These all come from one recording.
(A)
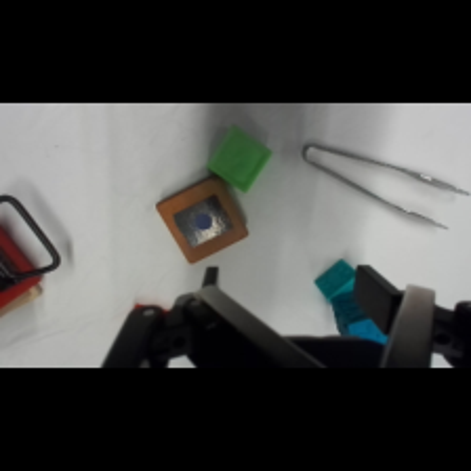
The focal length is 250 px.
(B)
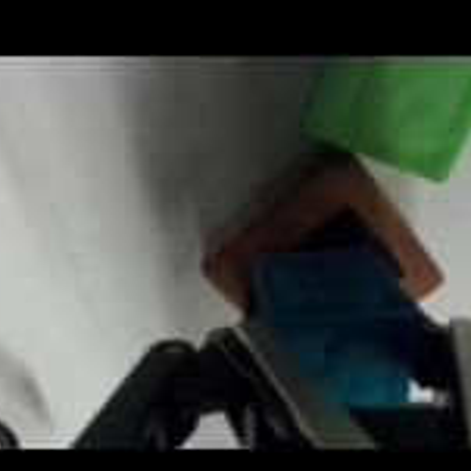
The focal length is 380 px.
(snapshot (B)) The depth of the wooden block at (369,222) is 6.8 inches.
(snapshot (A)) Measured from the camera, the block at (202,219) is 12.7 inches away.
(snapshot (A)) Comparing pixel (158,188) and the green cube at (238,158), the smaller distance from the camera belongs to the green cube at (238,158).
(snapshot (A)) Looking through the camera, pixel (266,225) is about 14.4 inches away.
